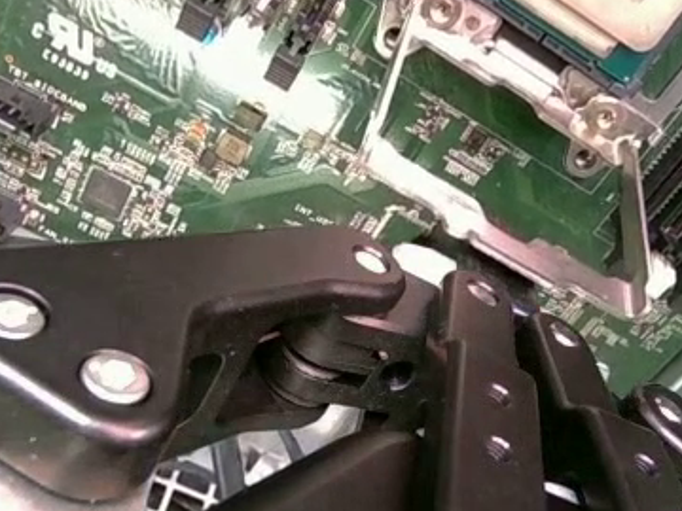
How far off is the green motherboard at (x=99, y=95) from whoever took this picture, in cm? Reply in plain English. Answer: The green motherboard at (x=99, y=95) appears at a camera distance of 19.2 cm.
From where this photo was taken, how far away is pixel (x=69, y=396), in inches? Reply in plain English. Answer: The distance from the camera to pixel (x=69, y=396) is 2.7 in.
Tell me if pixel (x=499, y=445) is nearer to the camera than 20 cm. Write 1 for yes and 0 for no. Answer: 1
